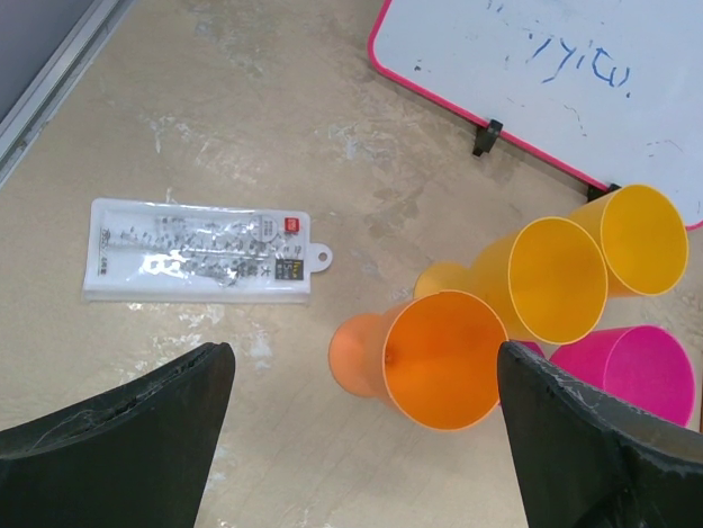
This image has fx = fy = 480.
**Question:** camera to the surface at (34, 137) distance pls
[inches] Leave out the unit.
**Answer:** 15.7

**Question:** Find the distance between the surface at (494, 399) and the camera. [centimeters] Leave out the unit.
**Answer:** 28.9

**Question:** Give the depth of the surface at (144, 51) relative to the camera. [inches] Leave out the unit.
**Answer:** 16.9

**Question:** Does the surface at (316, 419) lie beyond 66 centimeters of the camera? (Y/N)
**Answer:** N

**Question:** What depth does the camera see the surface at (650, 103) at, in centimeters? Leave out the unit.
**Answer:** 44.4

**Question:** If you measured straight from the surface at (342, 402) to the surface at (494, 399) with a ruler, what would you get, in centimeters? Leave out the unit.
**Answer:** 17.2

